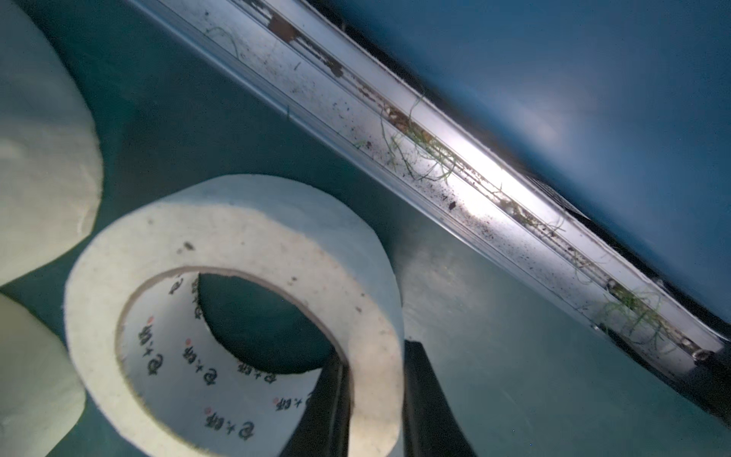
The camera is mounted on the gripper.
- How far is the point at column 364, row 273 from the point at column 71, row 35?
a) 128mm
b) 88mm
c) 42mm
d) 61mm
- a
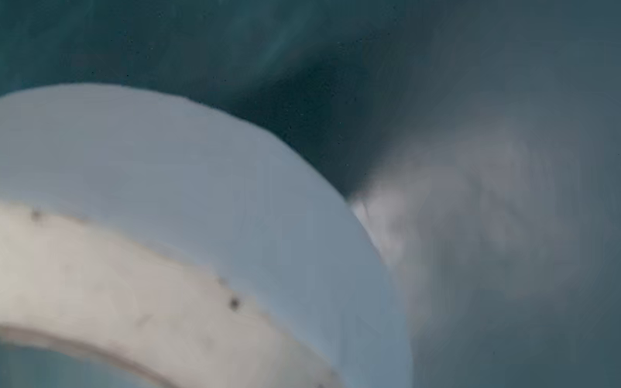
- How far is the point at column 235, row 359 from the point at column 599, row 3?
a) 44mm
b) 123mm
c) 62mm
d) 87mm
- b
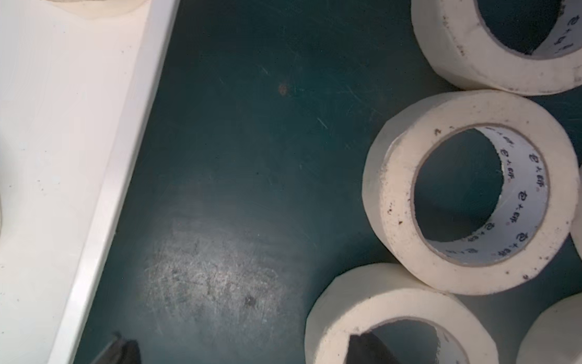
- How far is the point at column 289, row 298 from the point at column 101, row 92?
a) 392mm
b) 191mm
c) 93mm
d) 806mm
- b
